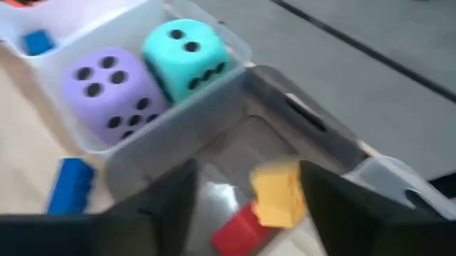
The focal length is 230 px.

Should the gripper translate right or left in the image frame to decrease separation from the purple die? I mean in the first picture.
left
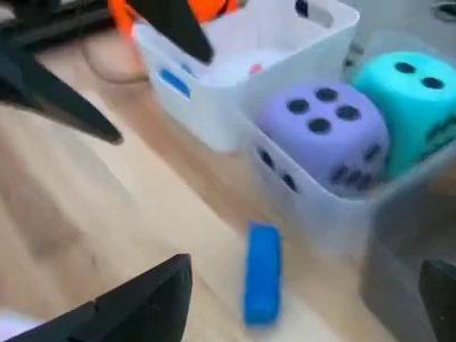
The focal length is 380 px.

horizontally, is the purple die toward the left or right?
right
